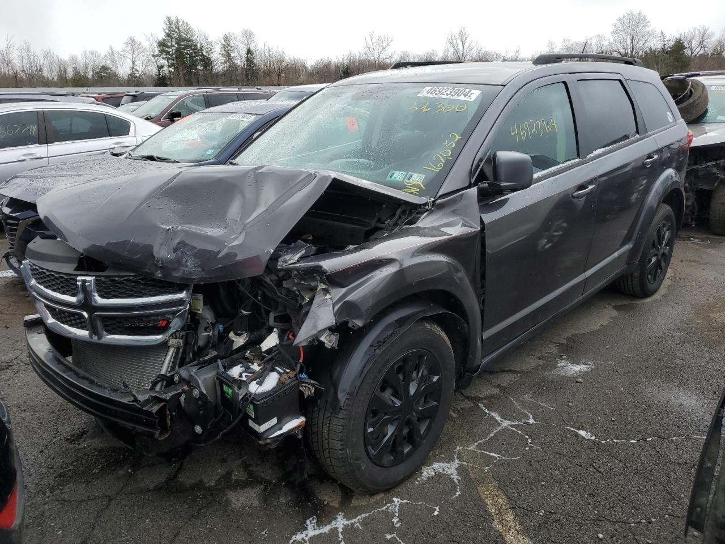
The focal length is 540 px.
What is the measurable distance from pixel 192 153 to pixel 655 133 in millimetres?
4221

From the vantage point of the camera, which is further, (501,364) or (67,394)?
(501,364)

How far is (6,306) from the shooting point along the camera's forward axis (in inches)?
184

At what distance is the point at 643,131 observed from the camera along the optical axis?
416 centimetres

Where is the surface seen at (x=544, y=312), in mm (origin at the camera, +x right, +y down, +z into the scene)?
(1129, 252, 3354)

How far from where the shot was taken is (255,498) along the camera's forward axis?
2479 mm

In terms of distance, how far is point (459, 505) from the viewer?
8.05 ft

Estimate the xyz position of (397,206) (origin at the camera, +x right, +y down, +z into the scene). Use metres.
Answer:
(0.16, -0.31, 2.53)

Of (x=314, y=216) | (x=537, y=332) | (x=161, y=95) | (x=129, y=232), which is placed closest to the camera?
(x=129, y=232)

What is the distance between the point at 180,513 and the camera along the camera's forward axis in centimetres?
239

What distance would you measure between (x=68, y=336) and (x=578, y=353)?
3.29 metres

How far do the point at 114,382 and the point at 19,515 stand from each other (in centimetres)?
73

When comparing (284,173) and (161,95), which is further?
(161,95)

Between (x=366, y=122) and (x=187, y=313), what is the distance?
166cm

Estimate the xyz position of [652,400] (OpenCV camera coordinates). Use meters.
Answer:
(1.79, 0.79, 3.34)

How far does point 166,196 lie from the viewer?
230 cm

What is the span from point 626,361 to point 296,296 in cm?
278

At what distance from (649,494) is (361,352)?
1.56 m

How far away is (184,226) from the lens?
2135mm

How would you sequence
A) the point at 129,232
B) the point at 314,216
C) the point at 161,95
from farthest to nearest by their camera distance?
the point at 161,95, the point at 314,216, the point at 129,232

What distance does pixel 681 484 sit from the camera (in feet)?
8.52

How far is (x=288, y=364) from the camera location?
2.13m

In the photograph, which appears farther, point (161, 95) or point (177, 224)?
point (161, 95)
